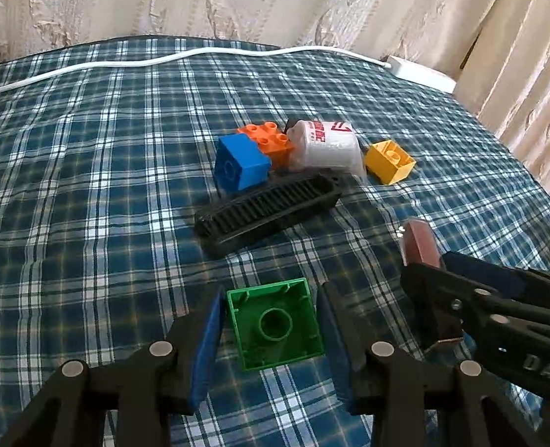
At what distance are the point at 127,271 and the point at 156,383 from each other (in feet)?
0.29

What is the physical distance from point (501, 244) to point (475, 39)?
0.48 meters

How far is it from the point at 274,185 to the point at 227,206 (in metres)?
0.04

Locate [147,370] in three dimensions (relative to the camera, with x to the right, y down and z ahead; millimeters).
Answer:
(-32, 38, 66)

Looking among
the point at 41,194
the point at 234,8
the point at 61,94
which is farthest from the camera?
the point at 234,8

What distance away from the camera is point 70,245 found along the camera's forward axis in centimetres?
13.6

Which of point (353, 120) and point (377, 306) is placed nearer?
point (377, 306)

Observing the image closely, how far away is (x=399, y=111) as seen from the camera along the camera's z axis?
0.35 meters

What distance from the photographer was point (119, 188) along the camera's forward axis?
16.9cm

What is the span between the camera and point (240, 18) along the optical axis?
1.131ft

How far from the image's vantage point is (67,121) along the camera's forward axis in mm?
196

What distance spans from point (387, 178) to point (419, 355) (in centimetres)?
13.9

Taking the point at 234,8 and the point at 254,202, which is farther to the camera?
the point at 234,8

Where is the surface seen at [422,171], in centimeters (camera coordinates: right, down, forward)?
(14.4, -4.9, 26.5)

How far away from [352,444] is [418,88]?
20.69 inches

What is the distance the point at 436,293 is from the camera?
0.13m

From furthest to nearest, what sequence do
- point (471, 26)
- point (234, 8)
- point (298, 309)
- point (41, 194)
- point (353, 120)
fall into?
1. point (471, 26)
2. point (234, 8)
3. point (353, 120)
4. point (41, 194)
5. point (298, 309)

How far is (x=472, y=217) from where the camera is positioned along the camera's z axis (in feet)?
0.79

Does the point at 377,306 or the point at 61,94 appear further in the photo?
the point at 61,94

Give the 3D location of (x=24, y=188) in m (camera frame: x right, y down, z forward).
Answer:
(-0.166, -0.021, 0.148)

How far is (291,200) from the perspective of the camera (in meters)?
0.18

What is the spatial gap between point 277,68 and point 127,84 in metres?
0.18

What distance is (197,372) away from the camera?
0.07 meters
